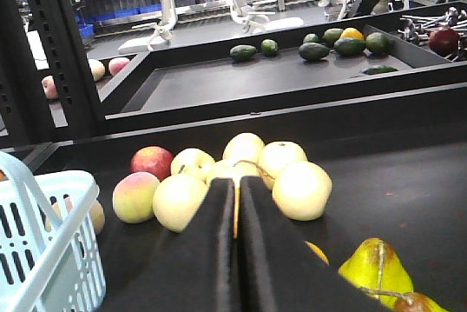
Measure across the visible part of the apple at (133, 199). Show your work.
Physical span ≈ 7.9 cm
Endpoints: (129, 222), (139, 172)
Apparent span = √((139 - 129)² + (222 - 172)²) = 51 px
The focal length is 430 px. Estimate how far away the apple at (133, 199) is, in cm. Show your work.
Distance from the camera = focal length · physical span / apparent span = 430 · 7.9 / 51 = 66.6 cm
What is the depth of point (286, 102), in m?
0.923
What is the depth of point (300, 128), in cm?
82.3
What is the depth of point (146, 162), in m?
0.732
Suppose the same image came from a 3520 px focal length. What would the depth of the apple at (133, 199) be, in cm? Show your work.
Distance from the camera = focal length · physical span / apparent span = 3520 · 7.9 / 51 = 545.3 cm
